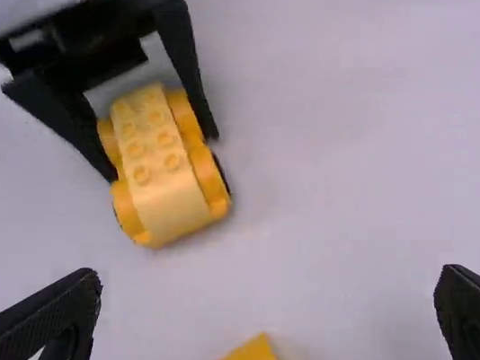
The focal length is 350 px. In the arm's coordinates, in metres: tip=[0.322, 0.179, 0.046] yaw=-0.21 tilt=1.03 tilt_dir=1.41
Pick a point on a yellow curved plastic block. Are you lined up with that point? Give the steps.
Yellow curved plastic block: at (170, 193)
Going straight down, the gripper lands at: (289, 328)
Gap right in the image ~ -0.052 m
Gap up in the image ~ 0.055 m
Image right, in the arm's axes = (cos(yaw), sin(yaw)) = (cos(-0.21), sin(-0.21)) = (0.978, -0.208)
Image up, in the arm's axes = (-sin(yaw), cos(yaw)) = (0.208, 0.978)
Move = gap right * image right + gap up * image up = -0.052 * (0.978, -0.208) + 0.055 * (0.208, 0.978) = (-0.039, 0.065) m
Target = tip + move = (0.322, 0.179) + (-0.039, 0.065) = (0.283, 0.244) m
Length of the move = sqrt((-0.039)**2 + 0.065**2) = 0.076 m
Lined up (within 0.02 m)? 0.076 >= 0.02, so no
